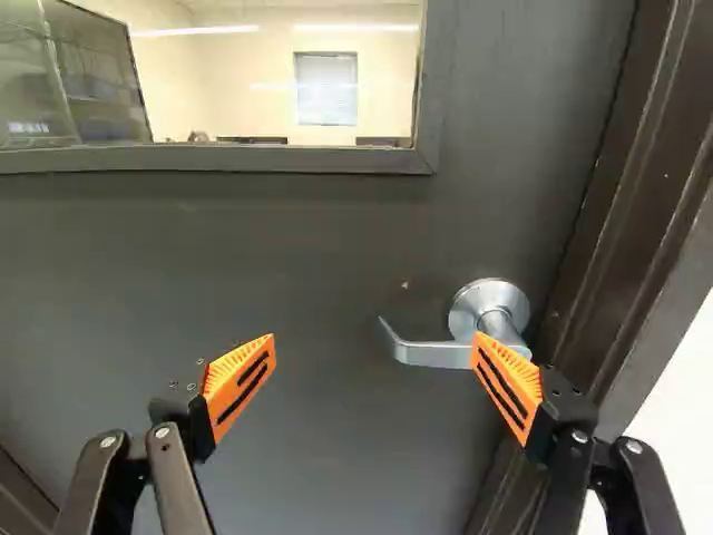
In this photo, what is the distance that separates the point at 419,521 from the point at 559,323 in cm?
45.8

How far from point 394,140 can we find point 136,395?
491mm

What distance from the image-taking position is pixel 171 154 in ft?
0.80

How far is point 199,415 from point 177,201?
0.24 m

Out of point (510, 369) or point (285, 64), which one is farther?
point (285, 64)

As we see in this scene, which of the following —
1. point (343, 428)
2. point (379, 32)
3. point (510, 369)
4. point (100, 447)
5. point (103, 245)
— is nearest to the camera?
point (100, 447)

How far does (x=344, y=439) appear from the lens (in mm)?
395

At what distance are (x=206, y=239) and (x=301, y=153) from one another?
5.48 inches

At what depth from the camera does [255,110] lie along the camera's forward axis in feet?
0.81

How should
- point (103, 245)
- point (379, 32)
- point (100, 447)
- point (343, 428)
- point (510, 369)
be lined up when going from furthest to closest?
point (343, 428) → point (103, 245) → point (379, 32) → point (510, 369) → point (100, 447)

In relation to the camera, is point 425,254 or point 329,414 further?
point 329,414

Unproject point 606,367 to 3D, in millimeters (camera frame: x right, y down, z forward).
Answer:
(203, 75, 221)

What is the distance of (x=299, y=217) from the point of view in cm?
26.7

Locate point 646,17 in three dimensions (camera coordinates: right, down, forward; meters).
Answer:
(0.204, -0.190, 0.177)

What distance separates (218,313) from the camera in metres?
0.32

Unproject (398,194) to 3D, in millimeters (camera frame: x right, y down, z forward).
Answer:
(30, -81, 253)

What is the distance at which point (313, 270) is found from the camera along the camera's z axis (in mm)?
288

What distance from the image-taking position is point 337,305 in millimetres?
304

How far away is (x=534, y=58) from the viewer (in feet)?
0.68

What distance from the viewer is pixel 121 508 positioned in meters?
0.09

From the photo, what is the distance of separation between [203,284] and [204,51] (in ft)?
0.74

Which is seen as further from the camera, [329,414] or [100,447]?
[329,414]

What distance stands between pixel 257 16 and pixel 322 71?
67 mm
